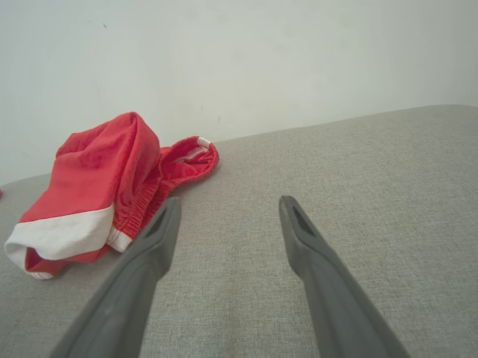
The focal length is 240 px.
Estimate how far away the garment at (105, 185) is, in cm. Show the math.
True size ≈ 16.7 cm
Opposite edges: (17, 265), (157, 139)
Size in pixels = √((157 - 17)² + (265 - 139)²) = 188 px
Distance from the camera = focal length · true size / size in pixels = 240 · 16.7 / 188 = 21.3 cm
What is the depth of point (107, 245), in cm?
22.1
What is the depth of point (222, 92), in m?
0.56
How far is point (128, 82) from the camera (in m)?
0.56
